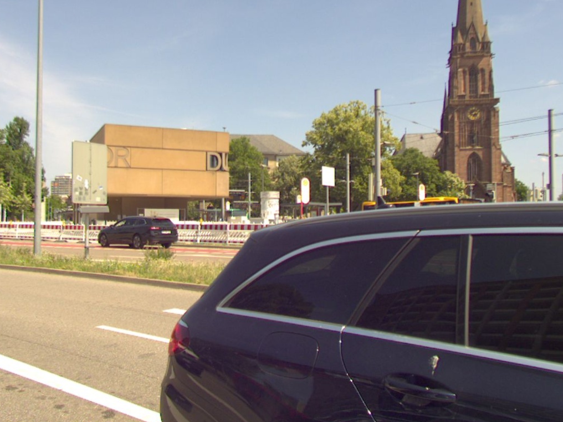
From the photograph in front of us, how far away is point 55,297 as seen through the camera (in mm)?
9387

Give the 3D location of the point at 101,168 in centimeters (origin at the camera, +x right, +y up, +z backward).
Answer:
(-501, 114, -1482)

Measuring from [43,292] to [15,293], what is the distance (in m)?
0.63

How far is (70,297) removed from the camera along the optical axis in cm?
951

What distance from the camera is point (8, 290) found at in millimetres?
10400

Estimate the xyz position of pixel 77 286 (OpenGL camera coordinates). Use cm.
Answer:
(-421, -149, -1100)

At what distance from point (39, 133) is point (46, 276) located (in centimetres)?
495

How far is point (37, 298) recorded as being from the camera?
9.21 metres

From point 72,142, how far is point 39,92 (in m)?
2.86

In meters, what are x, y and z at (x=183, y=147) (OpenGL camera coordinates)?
(-7.17, 4.44, -39.01)

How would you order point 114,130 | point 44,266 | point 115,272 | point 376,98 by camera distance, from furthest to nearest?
point 114,130 → point 376,98 → point 44,266 → point 115,272

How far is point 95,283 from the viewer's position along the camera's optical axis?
11258 millimetres

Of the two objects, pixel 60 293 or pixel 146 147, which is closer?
pixel 60 293

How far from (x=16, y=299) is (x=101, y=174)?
20.0ft

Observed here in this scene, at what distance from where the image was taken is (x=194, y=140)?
3938 cm

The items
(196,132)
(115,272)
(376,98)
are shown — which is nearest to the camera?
(115,272)

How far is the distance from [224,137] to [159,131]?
4.92 metres

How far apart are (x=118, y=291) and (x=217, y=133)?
30857 mm

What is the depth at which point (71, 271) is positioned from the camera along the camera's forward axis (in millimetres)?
12743

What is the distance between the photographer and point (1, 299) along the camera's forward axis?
941 cm

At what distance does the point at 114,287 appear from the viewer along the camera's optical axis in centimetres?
1074

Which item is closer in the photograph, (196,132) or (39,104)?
(39,104)

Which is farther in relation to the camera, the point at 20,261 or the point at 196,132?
the point at 196,132
